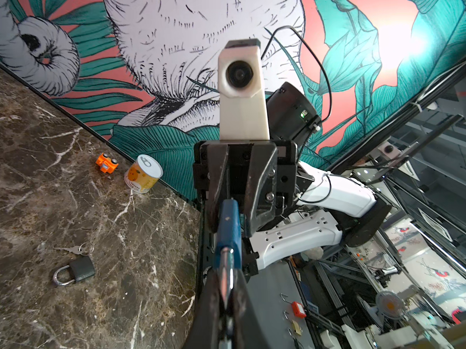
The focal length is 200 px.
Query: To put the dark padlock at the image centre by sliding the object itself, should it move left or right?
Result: right
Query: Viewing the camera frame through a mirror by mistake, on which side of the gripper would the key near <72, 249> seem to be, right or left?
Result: right
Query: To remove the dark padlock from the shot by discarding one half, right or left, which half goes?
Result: left
